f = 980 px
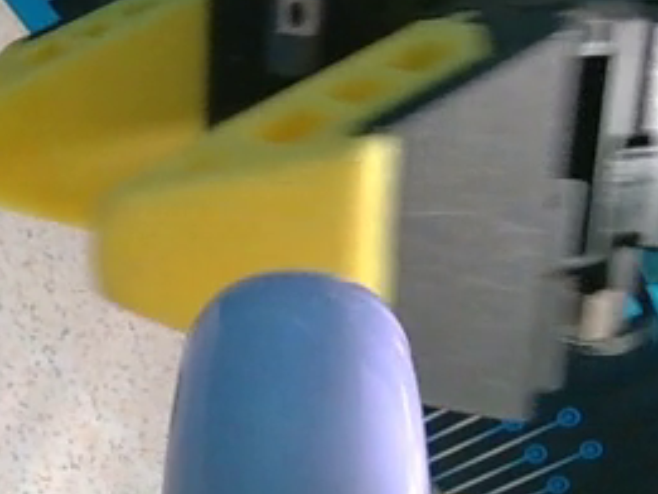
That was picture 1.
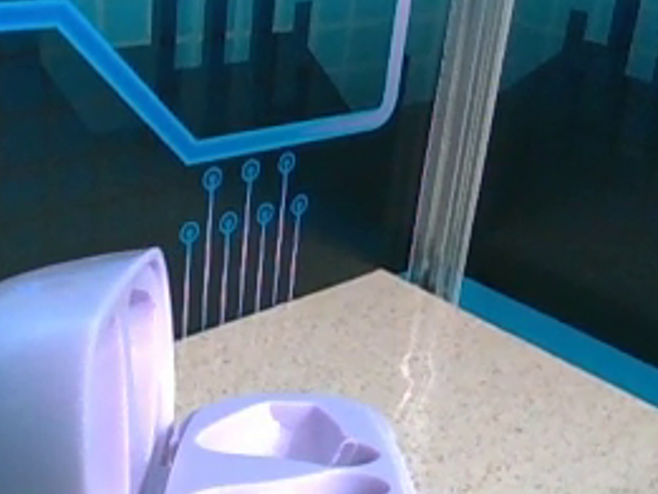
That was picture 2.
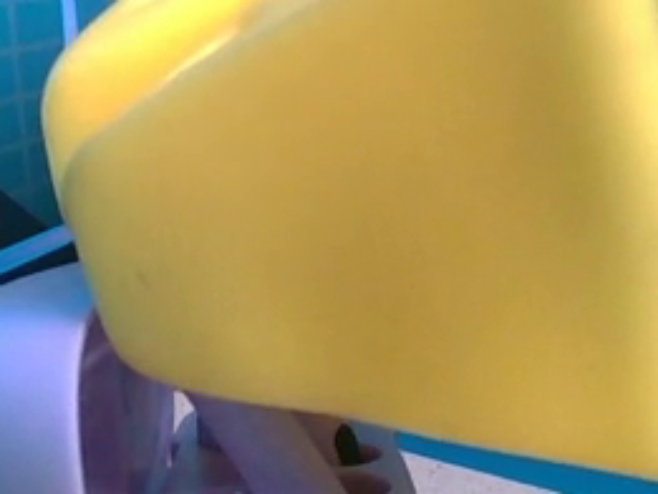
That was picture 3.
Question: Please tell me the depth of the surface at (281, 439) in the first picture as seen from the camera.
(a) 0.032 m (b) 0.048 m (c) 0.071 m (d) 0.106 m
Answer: (c)

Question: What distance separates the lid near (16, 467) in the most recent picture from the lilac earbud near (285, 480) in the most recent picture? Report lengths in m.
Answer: 0.018 m

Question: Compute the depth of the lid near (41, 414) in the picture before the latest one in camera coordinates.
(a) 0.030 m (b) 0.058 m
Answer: (b)

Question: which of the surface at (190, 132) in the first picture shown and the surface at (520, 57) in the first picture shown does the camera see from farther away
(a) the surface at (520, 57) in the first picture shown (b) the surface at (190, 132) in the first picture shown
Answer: (b)

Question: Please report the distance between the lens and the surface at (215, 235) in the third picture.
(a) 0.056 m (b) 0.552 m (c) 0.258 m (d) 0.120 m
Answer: (a)

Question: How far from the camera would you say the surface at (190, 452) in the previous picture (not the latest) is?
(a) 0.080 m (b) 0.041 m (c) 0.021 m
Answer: (a)

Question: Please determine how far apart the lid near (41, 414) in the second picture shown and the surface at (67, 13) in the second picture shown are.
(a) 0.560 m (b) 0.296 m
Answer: (a)

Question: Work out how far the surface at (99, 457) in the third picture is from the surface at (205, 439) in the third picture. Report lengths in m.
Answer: 0.014 m

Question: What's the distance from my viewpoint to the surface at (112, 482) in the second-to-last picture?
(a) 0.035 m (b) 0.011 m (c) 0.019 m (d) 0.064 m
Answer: (d)

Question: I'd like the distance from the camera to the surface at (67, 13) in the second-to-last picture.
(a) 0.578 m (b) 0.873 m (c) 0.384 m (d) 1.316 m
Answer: (a)

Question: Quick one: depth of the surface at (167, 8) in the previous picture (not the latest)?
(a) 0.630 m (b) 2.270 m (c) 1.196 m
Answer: (a)

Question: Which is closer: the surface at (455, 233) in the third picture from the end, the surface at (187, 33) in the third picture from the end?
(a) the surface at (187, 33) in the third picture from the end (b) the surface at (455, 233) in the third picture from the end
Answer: (b)

